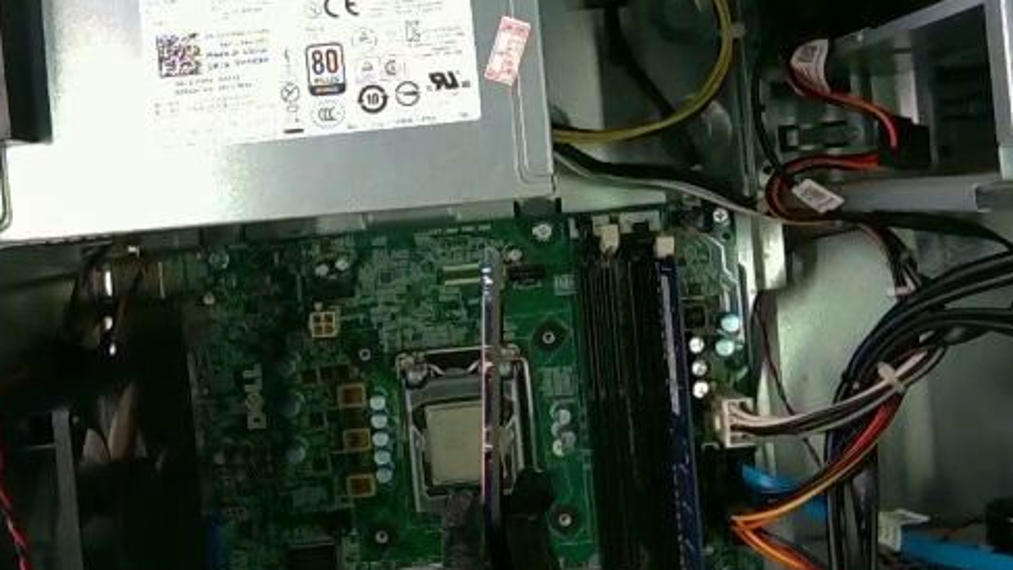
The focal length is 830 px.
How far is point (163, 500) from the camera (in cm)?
25.1
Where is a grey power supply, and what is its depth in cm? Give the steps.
Position in the image: (258, 50)
Opposite edges: (46, 67), (535, 27)
Apparent size = √((535 − 46)² + (67 − 27)²) = 491 px
True size ≈ 11.5 cm
Distance = focal length × true size ÷ apparent size = 830 × 11.5 ÷ 491 = 19.4 cm
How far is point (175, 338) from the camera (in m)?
0.288
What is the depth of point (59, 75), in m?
0.192
